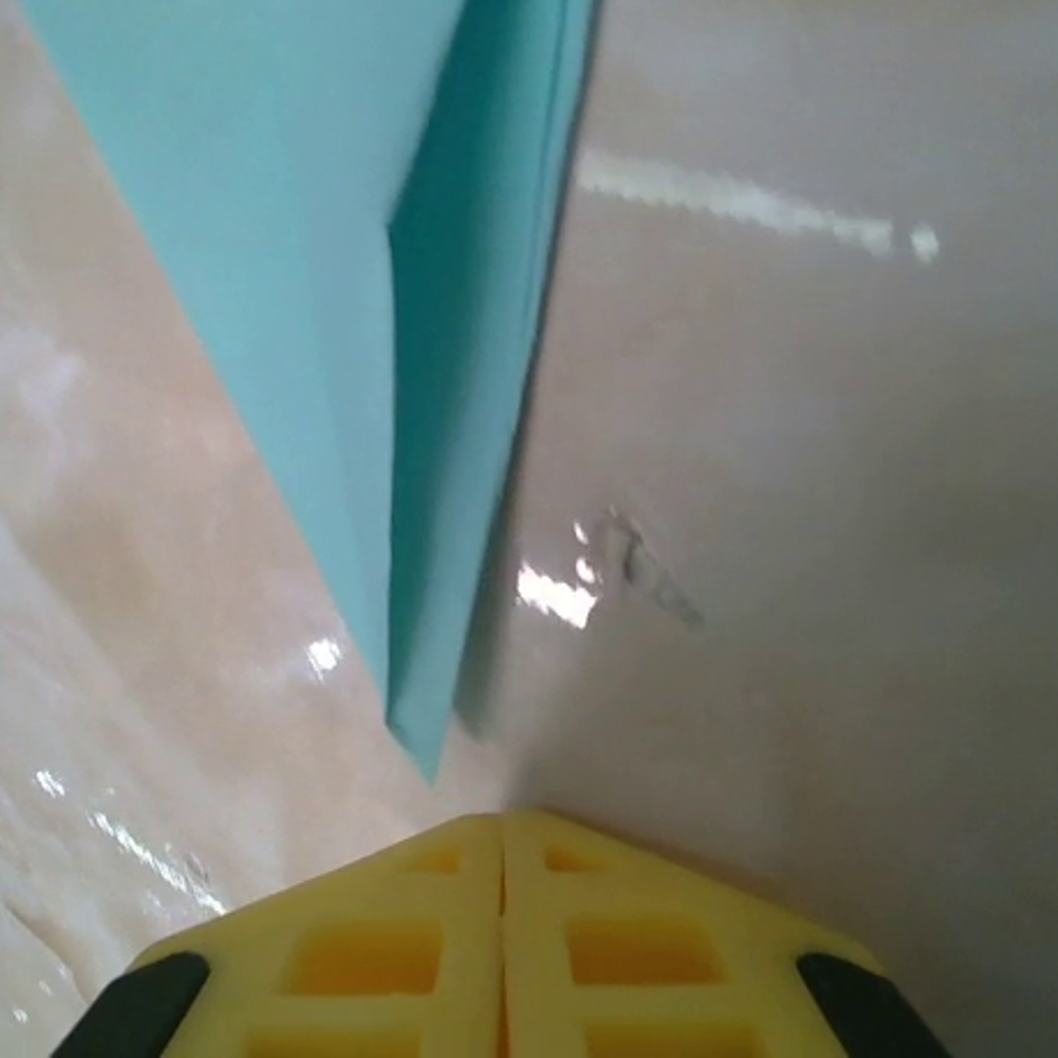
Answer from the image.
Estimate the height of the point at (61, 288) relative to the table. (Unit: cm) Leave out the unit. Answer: 0.0
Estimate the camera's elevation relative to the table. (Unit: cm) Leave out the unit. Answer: 6.7
